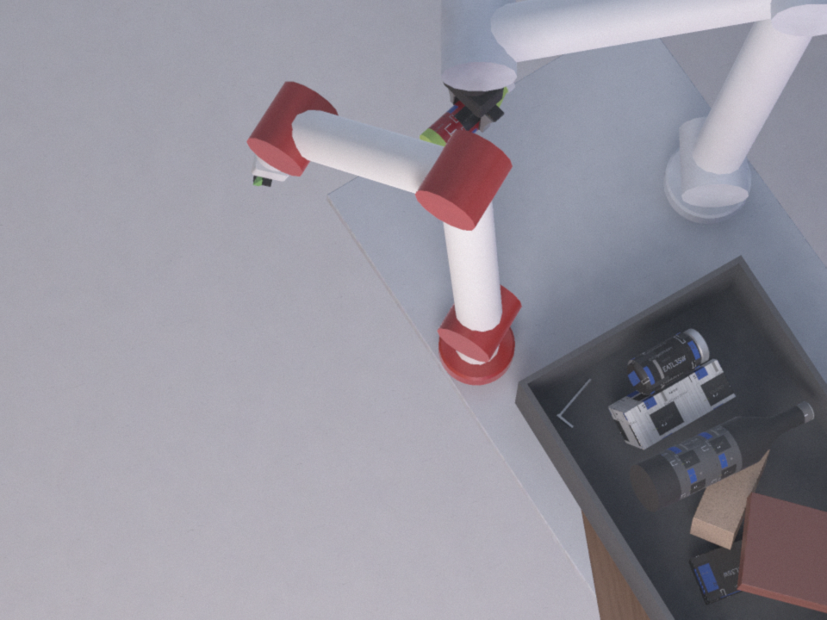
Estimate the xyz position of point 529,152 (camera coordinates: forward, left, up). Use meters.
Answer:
(4.100, -0.186, 0.252)

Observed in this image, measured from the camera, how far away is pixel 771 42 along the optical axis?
3.467m

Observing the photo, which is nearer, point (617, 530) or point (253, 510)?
point (617, 530)

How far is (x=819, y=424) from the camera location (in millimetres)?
3965

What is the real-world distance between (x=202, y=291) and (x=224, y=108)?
1.246 feet

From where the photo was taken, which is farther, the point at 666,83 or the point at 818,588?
the point at 666,83

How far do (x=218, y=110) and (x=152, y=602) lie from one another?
98.1cm

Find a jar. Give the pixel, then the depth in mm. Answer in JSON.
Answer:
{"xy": [668, 362], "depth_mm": 3848}

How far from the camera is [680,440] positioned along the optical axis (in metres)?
3.955

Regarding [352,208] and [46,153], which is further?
[46,153]

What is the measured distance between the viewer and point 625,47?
4156 millimetres

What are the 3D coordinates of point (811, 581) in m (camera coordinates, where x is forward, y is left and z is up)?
(3.771, -0.588, -0.401)

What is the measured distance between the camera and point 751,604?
387.9 cm

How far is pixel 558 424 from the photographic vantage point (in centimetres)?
396.1

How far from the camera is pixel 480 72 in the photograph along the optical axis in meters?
3.499

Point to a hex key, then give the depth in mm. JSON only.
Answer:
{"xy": [570, 403], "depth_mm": 3966}

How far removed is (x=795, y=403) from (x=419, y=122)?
4.233 ft

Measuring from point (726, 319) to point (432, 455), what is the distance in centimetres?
94.7

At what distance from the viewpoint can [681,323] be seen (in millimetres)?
4012
